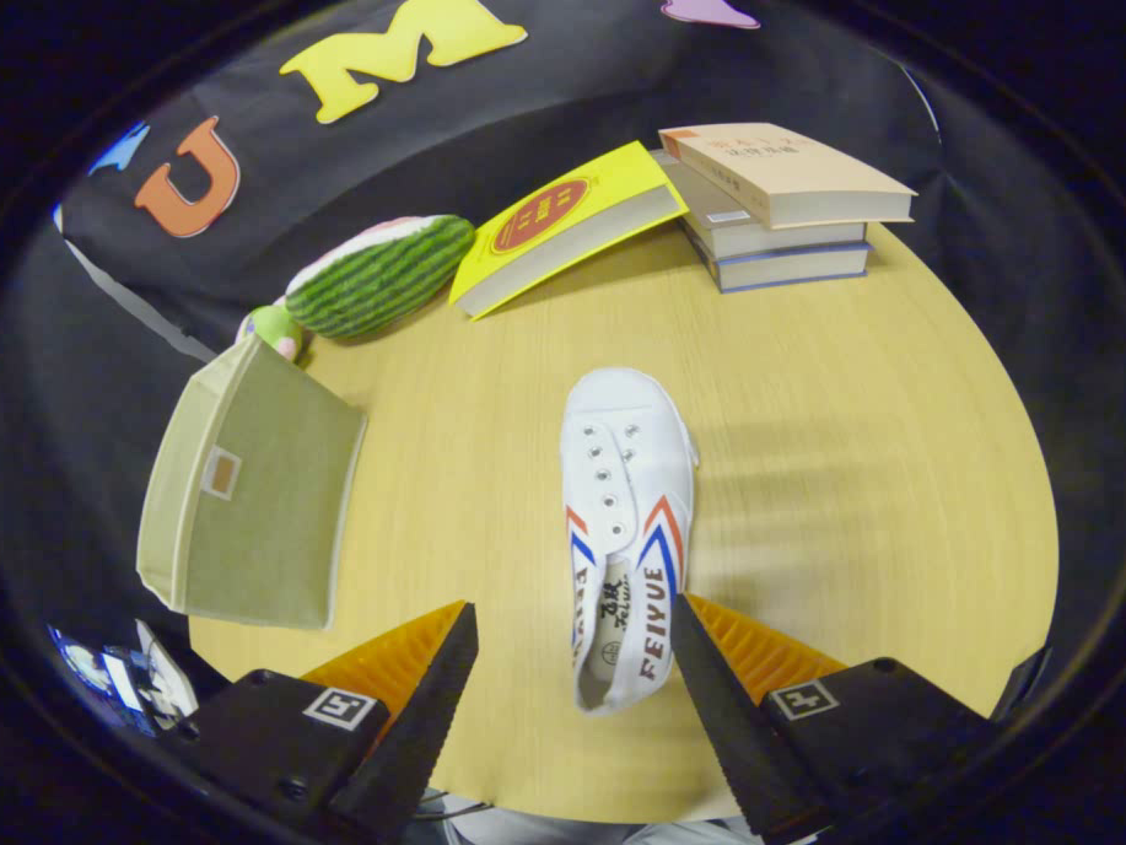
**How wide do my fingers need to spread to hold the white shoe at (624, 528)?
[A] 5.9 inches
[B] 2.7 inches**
B

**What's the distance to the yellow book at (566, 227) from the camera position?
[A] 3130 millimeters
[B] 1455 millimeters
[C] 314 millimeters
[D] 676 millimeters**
C

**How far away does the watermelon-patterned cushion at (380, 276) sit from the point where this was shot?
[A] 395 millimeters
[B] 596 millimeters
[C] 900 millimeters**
A

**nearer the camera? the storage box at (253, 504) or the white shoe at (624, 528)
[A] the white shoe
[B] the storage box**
A

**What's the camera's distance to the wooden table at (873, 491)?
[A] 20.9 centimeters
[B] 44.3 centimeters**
A

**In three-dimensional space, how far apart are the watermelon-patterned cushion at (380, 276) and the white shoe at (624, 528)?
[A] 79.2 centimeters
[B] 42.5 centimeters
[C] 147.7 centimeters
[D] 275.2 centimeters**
B

